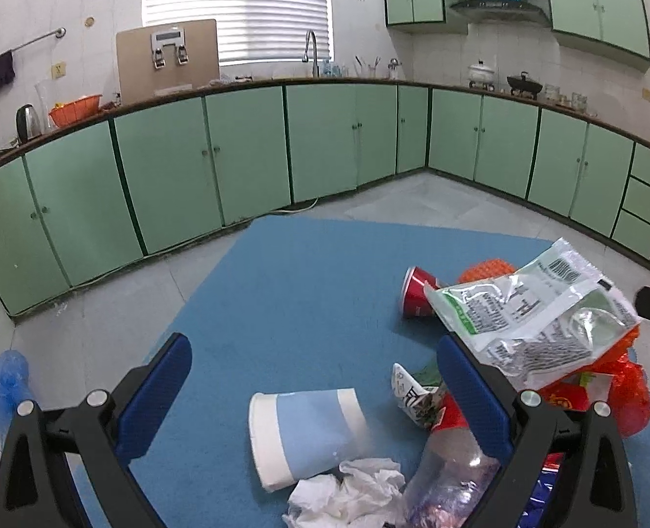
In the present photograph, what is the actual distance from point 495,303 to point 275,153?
1.483 meters

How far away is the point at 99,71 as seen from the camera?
103.7cm

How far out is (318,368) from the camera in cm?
26.2

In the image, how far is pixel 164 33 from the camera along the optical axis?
989mm

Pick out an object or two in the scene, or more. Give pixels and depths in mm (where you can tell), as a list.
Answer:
- red paper cup (420, 292)
- blue mat (294, 285): 367 mm
- crushed clear plastic bottle (449, 475)
- green-doored kitchen counter (264, 149): 1446 mm
- large white-and-green printed plastic bag (537, 314): 175 mm
- blue-and-white paper cup (308, 431): 168 mm

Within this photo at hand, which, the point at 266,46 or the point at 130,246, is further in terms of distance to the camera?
the point at 266,46

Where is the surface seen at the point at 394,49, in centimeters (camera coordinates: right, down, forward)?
(68.5, -202.5, 226.9)

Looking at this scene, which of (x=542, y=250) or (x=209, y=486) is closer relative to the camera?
(x=209, y=486)

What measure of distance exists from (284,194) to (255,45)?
109.6 centimetres

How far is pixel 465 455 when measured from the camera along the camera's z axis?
0.128 metres

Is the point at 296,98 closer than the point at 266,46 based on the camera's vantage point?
Yes

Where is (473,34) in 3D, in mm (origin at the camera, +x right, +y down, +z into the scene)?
(1373, -2051, 1866)

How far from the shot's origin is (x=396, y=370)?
0.203 meters

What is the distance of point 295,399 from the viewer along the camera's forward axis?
0.629 feet

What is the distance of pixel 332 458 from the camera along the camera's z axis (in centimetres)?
15.7

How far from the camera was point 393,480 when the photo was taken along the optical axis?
145 millimetres

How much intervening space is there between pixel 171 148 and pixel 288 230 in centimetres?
101.9

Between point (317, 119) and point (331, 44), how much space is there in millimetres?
975
